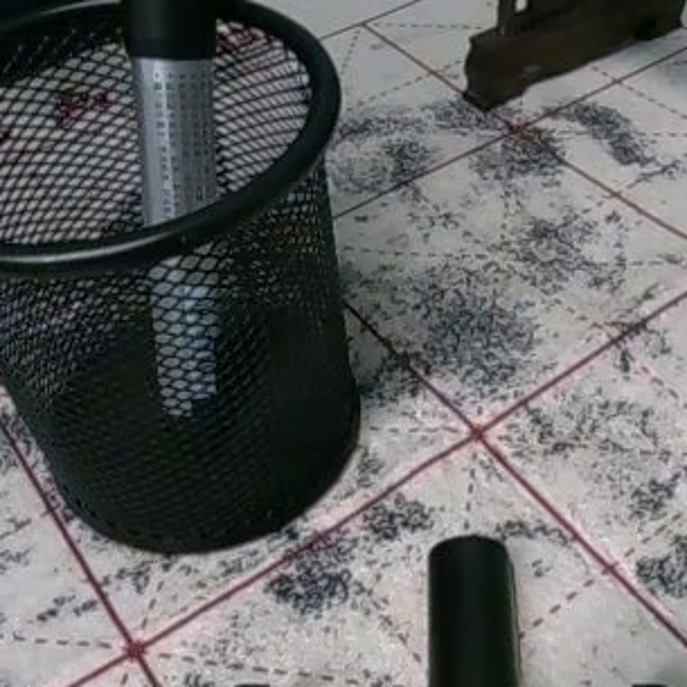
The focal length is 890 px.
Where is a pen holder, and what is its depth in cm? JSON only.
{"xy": [125, 399], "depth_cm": 17.3}
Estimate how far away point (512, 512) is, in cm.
22.1
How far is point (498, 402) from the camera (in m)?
0.243
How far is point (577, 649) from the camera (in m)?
0.199
